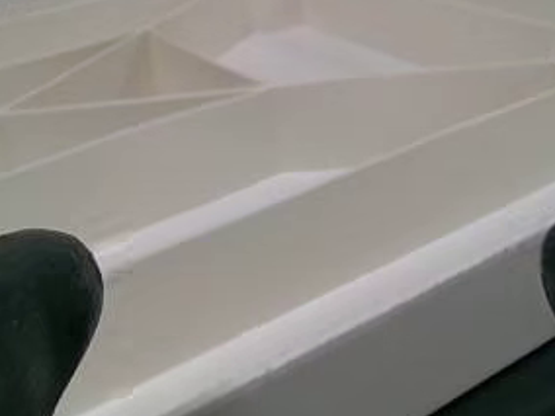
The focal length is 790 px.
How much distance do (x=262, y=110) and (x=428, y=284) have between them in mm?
111

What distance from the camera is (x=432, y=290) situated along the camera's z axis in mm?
154

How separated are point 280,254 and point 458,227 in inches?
2.12

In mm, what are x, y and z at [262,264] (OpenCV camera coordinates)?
(-3, 13, 178)

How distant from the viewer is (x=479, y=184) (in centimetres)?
20.8

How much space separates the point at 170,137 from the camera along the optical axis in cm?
23.5

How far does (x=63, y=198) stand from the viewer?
0.219 metres

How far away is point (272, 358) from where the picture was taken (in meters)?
0.140

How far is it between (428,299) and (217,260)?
47mm

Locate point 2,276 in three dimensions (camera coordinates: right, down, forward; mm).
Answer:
(-28, 7, 80)

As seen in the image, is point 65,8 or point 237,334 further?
point 65,8

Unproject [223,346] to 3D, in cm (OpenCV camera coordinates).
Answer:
(-1.2, 3.1, 17.6)

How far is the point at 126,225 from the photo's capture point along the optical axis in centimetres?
23.2

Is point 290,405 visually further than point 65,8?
No

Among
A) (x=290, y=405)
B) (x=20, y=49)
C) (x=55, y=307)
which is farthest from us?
(x=20, y=49)

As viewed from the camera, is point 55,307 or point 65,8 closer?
point 55,307

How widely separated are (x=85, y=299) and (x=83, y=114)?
16.6 cm

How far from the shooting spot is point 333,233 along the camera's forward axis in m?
0.186

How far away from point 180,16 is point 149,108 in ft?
0.393

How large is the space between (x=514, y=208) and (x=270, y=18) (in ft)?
0.739

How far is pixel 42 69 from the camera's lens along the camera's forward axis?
0.321 m

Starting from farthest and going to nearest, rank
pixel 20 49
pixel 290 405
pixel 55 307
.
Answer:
pixel 20 49 > pixel 290 405 > pixel 55 307

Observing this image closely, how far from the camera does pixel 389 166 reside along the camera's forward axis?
19.0 centimetres
